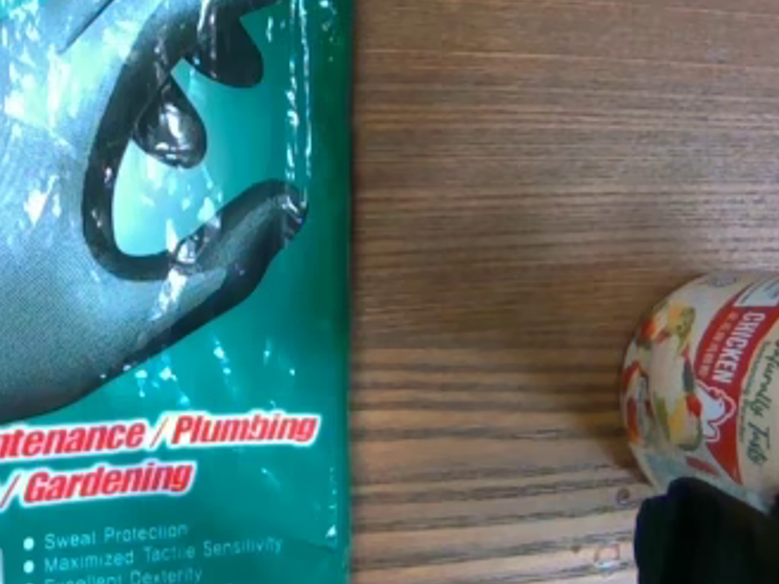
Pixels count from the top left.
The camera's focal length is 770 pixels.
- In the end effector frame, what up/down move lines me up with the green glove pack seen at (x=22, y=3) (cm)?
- up by 4.8 cm
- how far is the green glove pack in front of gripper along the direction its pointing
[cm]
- about 8.8 cm
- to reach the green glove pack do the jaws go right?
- no
